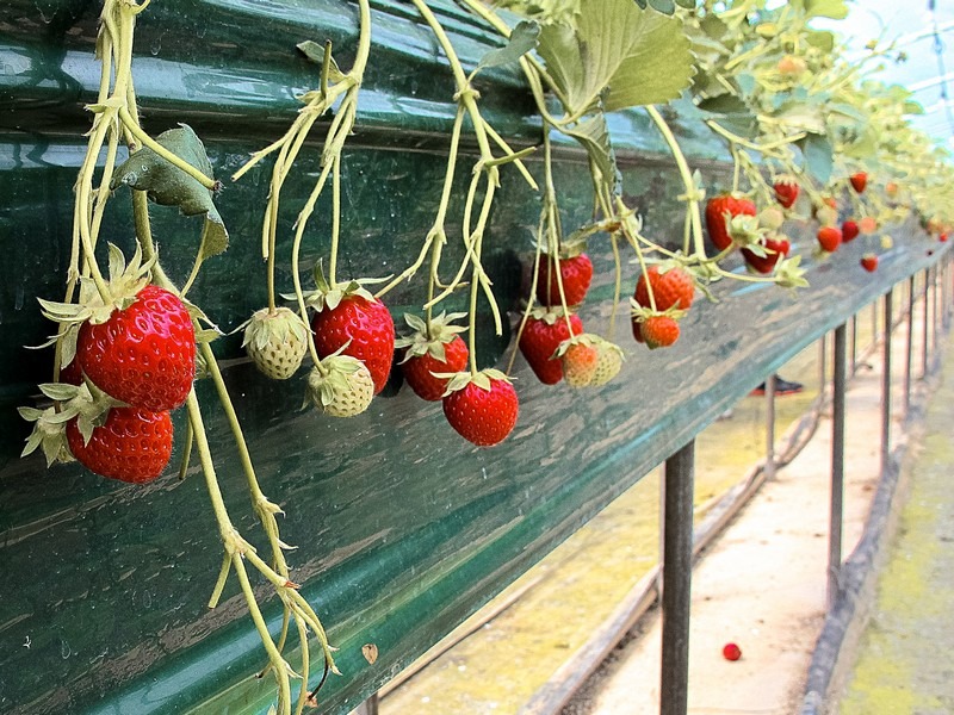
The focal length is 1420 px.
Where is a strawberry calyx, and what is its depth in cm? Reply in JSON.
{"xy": [95, 300], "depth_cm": 42.2}
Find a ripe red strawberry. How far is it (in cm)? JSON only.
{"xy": [142, 352], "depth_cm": 40.5}
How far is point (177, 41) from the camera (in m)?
0.55
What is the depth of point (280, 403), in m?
0.63
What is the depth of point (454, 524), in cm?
78.8
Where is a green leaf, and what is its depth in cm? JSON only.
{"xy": [177, 182], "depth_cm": 40.6}
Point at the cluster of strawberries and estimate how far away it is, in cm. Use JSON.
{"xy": [118, 378], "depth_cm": 40.9}
